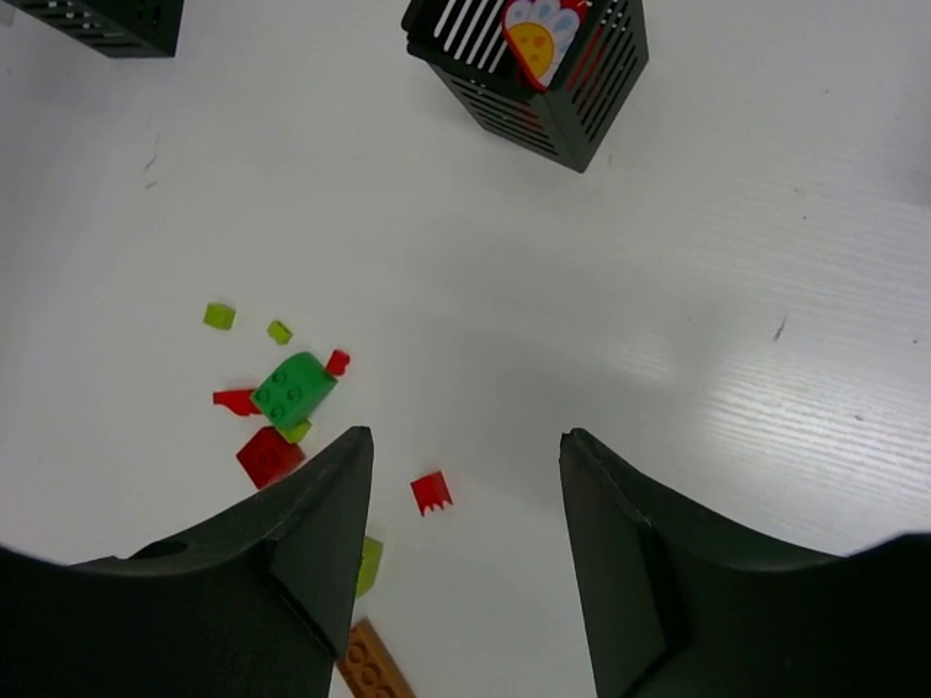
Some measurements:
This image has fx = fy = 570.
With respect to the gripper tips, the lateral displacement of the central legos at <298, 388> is 11.1 cm to the left.
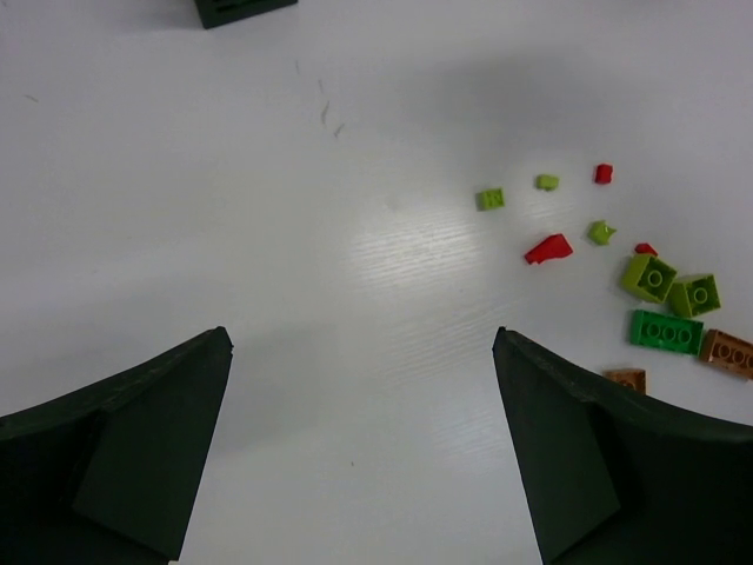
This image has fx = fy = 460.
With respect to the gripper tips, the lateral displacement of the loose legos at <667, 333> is 26.3 cm to the right.
